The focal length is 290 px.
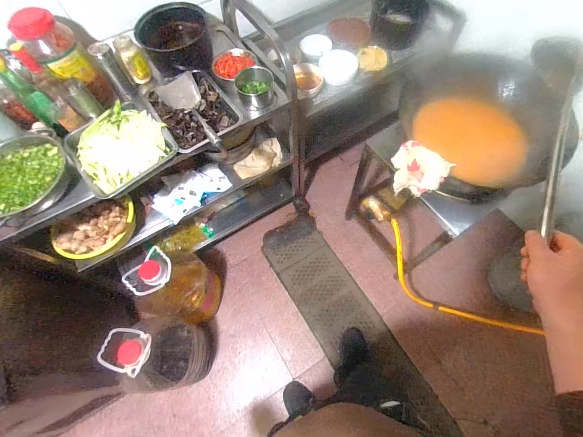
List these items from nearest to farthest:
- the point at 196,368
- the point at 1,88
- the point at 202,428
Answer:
1. the point at 1,88
2. the point at 196,368
3. the point at 202,428

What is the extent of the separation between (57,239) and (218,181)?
0.544 metres

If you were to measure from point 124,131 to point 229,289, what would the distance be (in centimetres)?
90.5

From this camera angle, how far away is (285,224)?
1.593 meters

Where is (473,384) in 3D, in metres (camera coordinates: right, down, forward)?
(0.772, 0.706, 1.213)

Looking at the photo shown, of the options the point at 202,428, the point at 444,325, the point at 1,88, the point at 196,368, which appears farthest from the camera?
the point at 444,325

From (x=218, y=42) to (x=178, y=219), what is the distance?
0.673 m

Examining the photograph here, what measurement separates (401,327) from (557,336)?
3.573 ft

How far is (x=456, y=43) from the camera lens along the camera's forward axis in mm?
1181

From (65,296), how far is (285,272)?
0.914m

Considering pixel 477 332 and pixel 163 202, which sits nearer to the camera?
pixel 163 202

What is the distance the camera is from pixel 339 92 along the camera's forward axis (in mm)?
1123

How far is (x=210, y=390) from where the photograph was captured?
1.248 m

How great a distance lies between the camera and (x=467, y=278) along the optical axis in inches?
55.13

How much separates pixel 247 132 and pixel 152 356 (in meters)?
0.826

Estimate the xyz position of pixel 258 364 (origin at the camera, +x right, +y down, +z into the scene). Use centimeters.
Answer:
(-15.2, 65.8, 128.9)

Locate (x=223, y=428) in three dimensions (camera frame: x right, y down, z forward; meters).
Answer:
(-0.282, 0.874, 1.186)

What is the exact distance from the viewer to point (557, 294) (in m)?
0.390

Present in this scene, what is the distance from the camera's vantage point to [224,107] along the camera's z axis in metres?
0.875

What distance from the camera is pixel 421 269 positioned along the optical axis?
148.5 centimetres

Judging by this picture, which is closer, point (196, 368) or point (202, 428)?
point (196, 368)

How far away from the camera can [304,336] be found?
1.359 m

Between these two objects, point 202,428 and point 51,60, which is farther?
point 202,428
